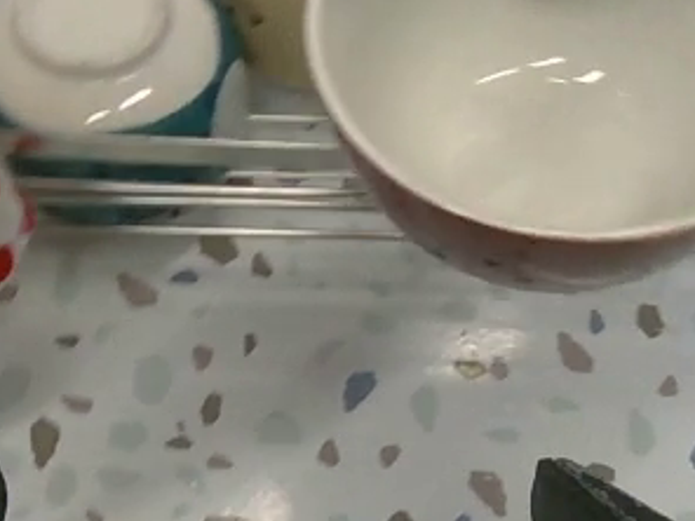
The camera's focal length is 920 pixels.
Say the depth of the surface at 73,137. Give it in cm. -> 30.0
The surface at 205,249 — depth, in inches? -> 15.8
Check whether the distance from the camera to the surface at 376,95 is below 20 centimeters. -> No
